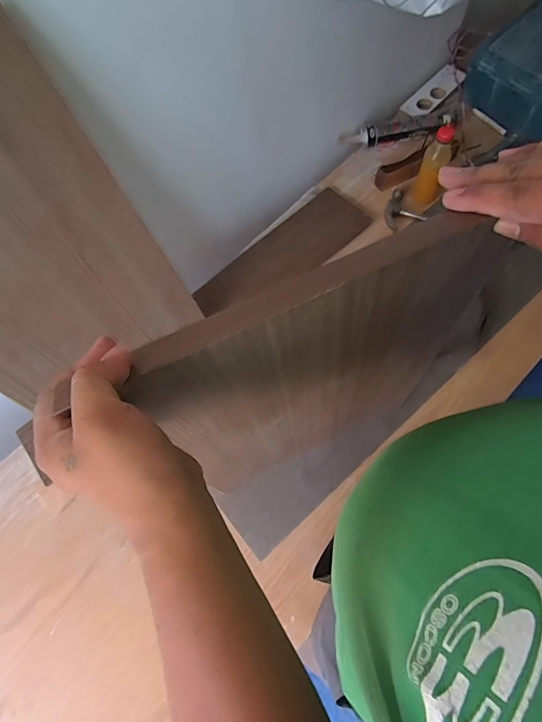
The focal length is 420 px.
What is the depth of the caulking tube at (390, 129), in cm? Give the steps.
Endpoints: (340, 143), (456, 118)
Actual size: about 27.7 cm
Size in the image = sqrt((456 - 340)^2 + (143 - 118)^2) = 119 px
Depth = focal length * actual size / size in the image = 420 * 27.7 / 119 = 97.8 cm
